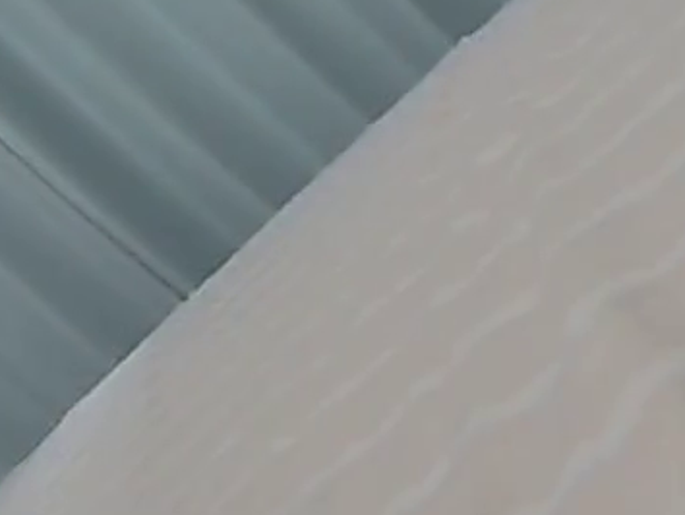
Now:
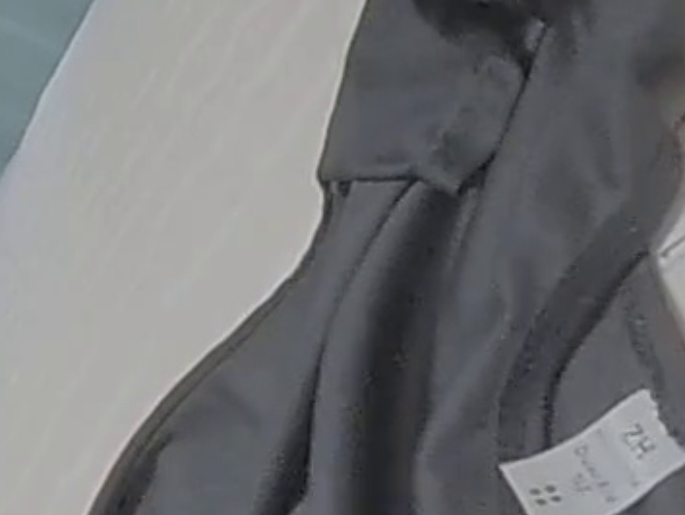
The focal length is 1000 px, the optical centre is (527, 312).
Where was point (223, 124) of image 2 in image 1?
out of view
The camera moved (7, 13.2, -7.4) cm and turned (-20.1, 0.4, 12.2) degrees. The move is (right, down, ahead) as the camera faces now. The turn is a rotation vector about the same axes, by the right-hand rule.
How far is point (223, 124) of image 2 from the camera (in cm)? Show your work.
Same point in image 1: out of view, so can't triangulate
Estimated depth ≈ 48.0 cm
